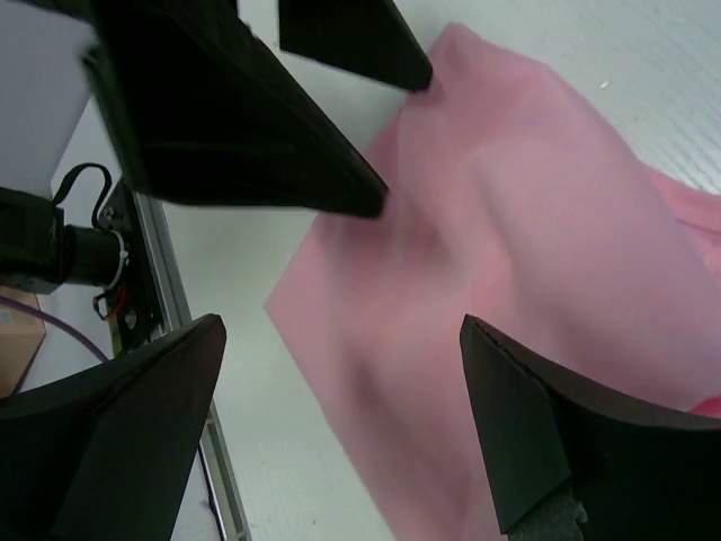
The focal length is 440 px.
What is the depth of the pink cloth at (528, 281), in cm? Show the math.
Actual size ~ 22.6 cm
Opposite edges: (369, 488), (629, 151)
Apparent size = sqrt((629 - 369)**2 + (488 - 151)**2) = 426 px
Depth = focal length * actual size / apparent size = 440 * 22.6 / 426 = 23.3 cm
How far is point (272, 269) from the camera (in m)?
0.343
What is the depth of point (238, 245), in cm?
37.4
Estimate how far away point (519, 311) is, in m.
0.220
